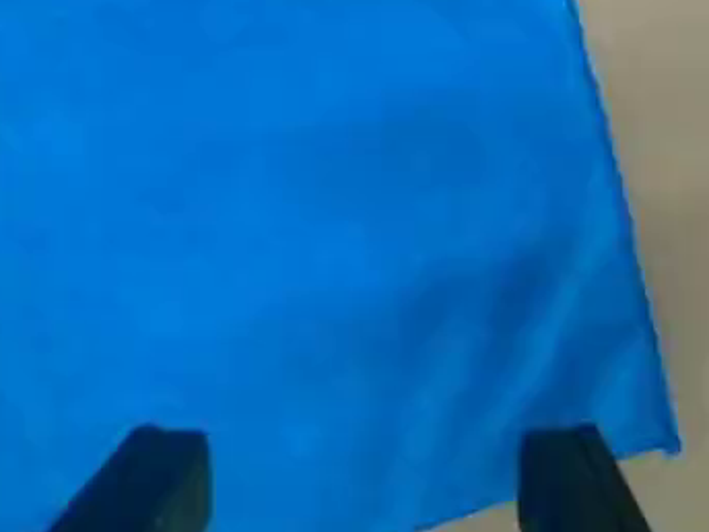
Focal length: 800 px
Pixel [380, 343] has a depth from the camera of 30 cm.
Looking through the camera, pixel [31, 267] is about 30 cm away.
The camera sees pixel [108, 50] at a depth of 27 cm.
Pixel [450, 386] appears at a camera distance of 31 cm.
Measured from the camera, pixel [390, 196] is 28 cm away.
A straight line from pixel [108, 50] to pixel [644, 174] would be 19 cm long.
